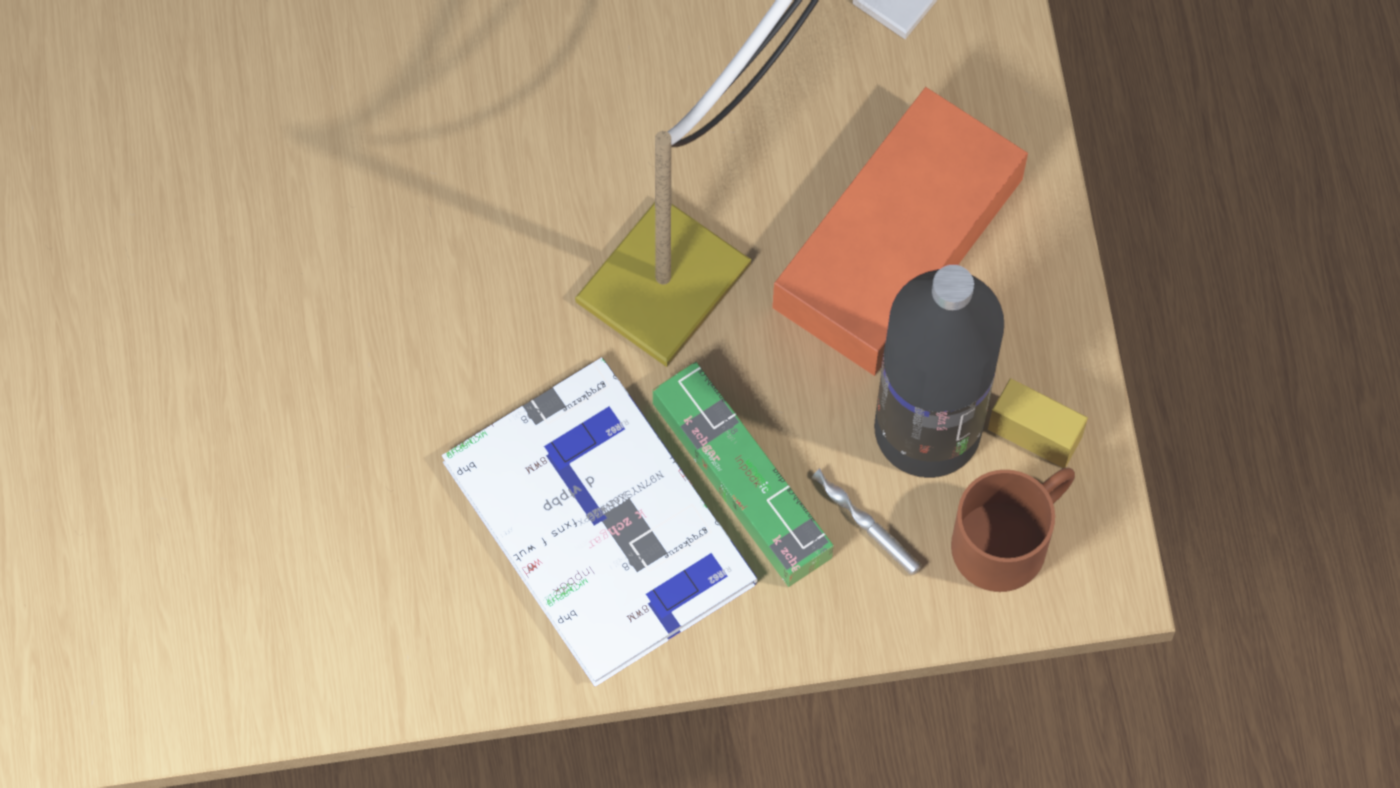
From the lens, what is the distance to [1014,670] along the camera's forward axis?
4.014 m

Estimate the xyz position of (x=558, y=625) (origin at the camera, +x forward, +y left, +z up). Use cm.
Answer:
(321.3, 11.2, -18.4)

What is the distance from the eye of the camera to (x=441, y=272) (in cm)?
333.6

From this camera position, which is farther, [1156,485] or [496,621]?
[1156,485]

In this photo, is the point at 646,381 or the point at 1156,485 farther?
the point at 1156,485

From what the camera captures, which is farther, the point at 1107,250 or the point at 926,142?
the point at 1107,250

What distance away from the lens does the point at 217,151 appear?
3.372 meters

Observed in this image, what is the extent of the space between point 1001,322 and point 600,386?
0.380 meters

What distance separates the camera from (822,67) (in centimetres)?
340.4

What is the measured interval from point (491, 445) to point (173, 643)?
11.77 inches

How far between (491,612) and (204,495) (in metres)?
0.253

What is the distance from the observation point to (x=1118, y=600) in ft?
10.635

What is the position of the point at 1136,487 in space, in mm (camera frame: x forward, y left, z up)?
(3275, -353, -76)

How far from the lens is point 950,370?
3.055 m

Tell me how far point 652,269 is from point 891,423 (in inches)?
10.11

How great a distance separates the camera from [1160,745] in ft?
13.085

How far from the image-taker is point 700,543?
3.237 meters

